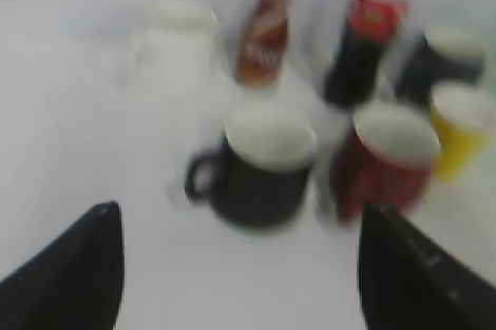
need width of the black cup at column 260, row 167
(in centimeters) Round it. approximately 8 centimeters
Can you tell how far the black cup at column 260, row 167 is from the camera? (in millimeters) approximately 404 millimeters
